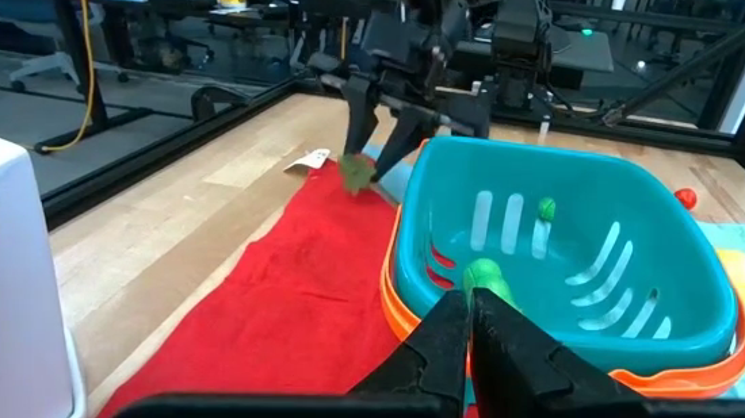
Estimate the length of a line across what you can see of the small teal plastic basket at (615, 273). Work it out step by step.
True size ≈ 15.9 cm
Edge pixels: (404, 204), (735, 300)
Size in the image = √((735 - 404)² + (300 - 204)²) = 345 px
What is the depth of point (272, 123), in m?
0.585
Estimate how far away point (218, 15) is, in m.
1.815
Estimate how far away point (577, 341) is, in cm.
16.9
